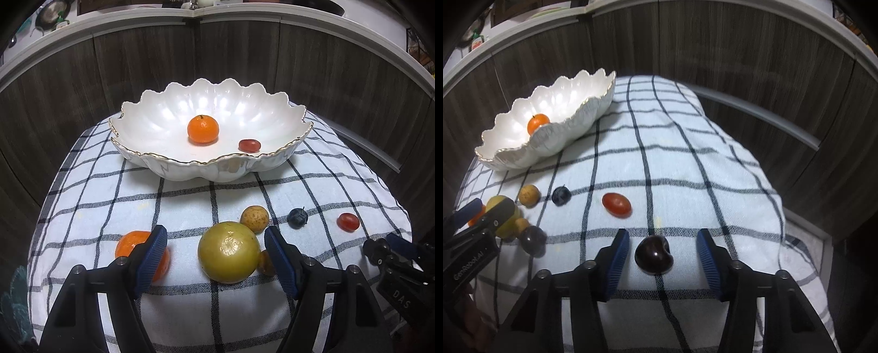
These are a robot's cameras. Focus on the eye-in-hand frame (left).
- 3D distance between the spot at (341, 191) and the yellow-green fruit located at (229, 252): 0.183 metres.
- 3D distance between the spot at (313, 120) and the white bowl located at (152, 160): 0.360 metres.
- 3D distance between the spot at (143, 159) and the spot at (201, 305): 0.129 metres.
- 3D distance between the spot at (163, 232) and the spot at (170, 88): 0.296 metres.
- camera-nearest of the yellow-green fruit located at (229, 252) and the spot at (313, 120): The yellow-green fruit located at (229, 252).
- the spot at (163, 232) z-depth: 0.108 metres.
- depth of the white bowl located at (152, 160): 0.127 metres.
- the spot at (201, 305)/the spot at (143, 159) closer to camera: The spot at (201, 305).
